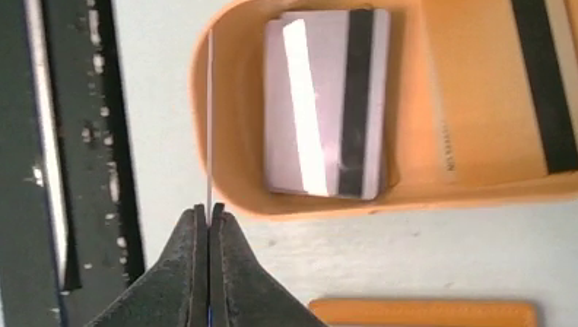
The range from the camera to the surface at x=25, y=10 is 0.401 meters.
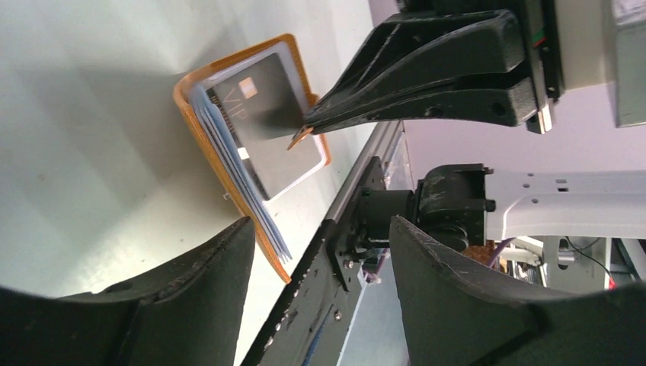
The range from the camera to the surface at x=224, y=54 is 0.216 meters.
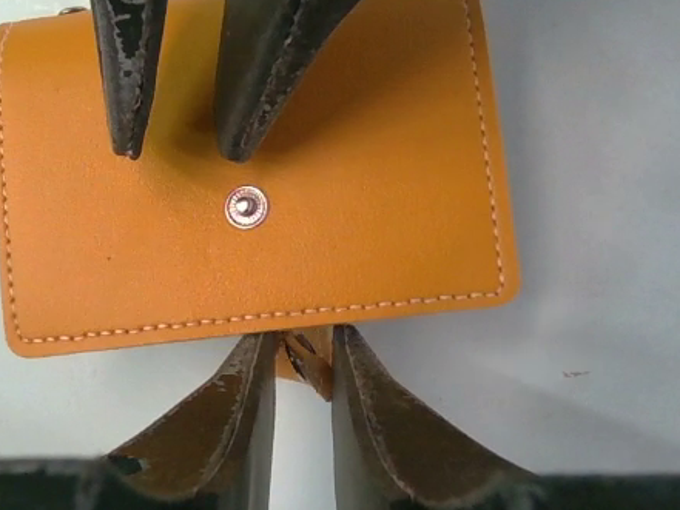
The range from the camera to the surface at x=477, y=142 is 0.132 meters.
